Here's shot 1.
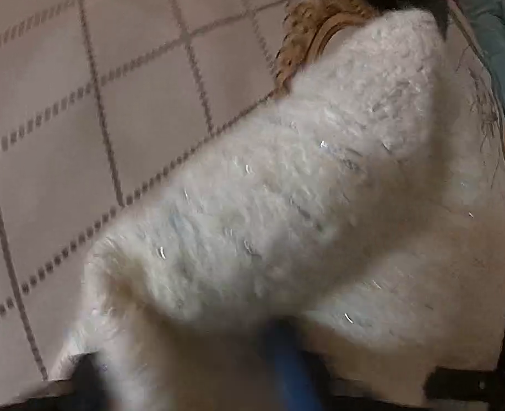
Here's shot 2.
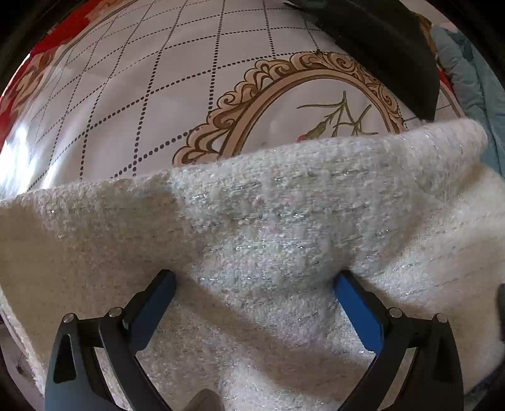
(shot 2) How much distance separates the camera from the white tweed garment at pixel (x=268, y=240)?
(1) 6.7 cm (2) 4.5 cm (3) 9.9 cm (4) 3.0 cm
3
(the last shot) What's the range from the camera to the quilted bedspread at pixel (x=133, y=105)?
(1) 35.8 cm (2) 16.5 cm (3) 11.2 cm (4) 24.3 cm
3
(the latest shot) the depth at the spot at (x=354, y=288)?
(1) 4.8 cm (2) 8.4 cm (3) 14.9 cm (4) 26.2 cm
2
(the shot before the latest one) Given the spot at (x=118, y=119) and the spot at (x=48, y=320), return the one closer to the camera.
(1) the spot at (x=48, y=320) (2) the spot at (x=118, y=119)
1
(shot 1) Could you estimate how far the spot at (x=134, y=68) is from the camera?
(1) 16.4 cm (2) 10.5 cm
1
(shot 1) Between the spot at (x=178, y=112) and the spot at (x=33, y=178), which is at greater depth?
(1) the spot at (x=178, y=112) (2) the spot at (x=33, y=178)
1
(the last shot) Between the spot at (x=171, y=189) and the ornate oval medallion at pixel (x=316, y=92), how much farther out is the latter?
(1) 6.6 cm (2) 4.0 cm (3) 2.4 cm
3
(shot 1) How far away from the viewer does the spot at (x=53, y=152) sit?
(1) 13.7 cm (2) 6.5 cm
1
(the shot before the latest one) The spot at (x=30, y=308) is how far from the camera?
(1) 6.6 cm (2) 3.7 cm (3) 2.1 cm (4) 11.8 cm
4
